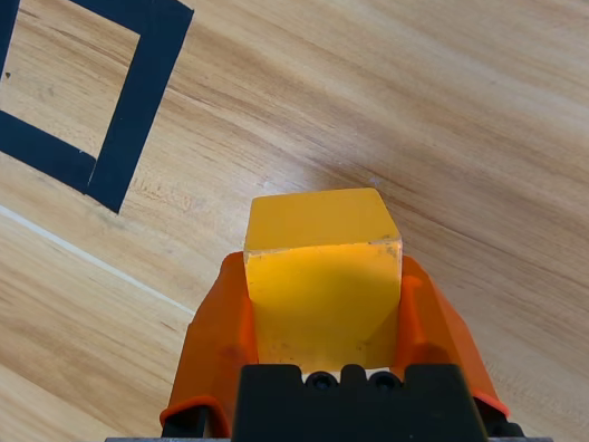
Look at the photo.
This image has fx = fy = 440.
camera to pixel (x=249, y=395) distance pls
A: 7.5 cm
B: 13.0 cm
Answer: A
Does the gap between the lens and pixel (x=71, y=163) exceed 10 cm?
A: Yes
B: No
Answer: A
Using depth, how far is pixel (x=380, y=268) from pixel (x=249, y=395)?
A: 2.4 cm
B: 5.1 cm
Answer: B
How far away does pixel (x=100, y=406) sit from the point where this was shot?
A: 102.9 cm
B: 11.9 cm
C: 50.1 cm
D: 24.4 cm
Answer: D
Tell me which of pixel (x=341, y=145) and pixel (x=380, y=268) sits nearer to the lens.
A: pixel (x=341, y=145)
B: pixel (x=380, y=268)
Answer: B
Please report the distance between the lens and pixel (x=80, y=19).
A: 37.8 cm
B: 68.7 cm
C: 20.8 cm
D: 124.8 cm
Answer: C
Camera-to-pixel (x=511, y=355) range?
A: 41.7 cm
B: 19.5 cm
Answer: B
